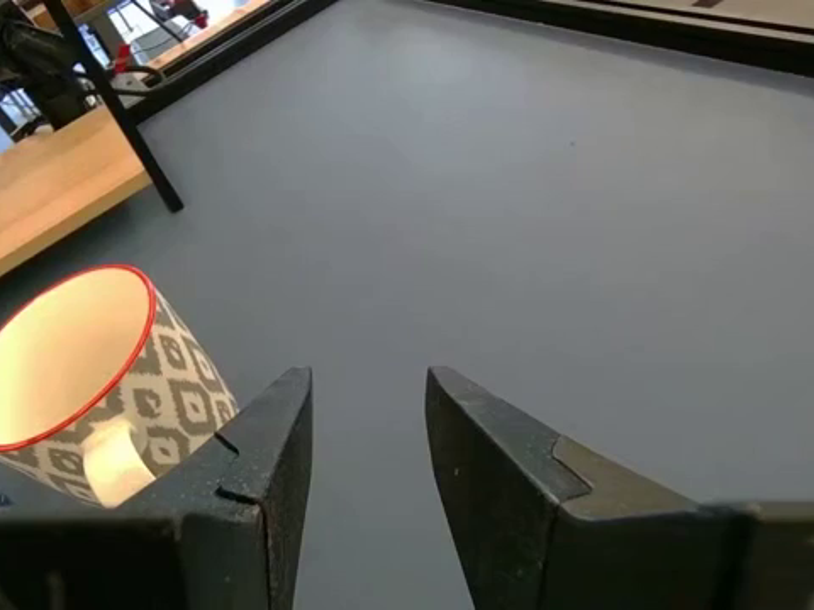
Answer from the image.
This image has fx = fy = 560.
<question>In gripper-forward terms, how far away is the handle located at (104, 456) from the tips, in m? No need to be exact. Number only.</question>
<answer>0.05</answer>
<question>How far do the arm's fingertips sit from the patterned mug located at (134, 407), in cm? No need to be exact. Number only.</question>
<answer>11</answer>
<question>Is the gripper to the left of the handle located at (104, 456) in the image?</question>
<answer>no</answer>
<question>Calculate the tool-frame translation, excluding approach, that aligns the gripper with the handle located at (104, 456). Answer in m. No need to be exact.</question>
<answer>0.08 to the left / 0.05 down</answer>
